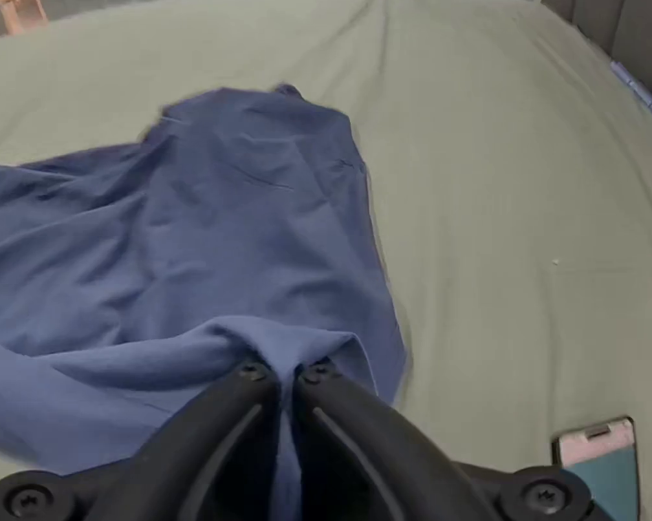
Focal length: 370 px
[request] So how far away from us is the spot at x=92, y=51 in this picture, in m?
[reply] 0.529
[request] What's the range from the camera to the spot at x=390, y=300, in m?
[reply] 0.258
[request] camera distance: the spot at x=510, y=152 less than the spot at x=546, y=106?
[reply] yes
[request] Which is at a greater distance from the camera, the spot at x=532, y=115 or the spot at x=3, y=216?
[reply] spot at x=532, y=115
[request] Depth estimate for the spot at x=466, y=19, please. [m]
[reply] 0.596
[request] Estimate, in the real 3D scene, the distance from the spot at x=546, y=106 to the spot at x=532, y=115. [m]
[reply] 0.047
